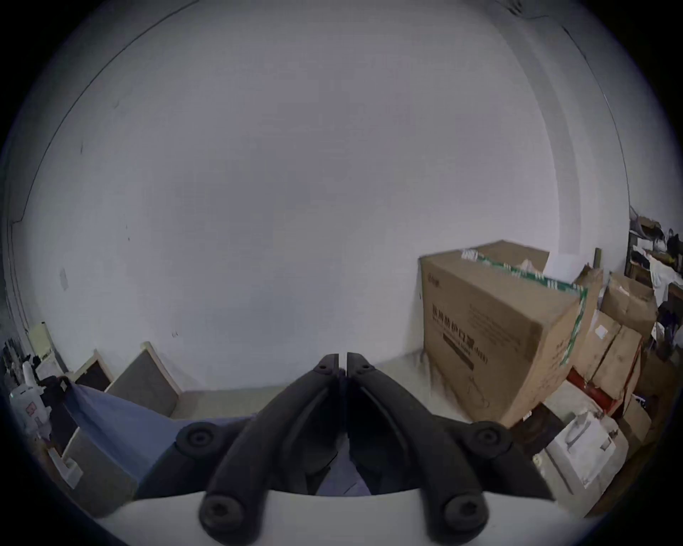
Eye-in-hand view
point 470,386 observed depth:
22.1 in
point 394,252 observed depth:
31.9 in
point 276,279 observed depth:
30.7 in
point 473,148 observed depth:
27.1 in
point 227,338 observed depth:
32.4 in
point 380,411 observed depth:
2.5 in
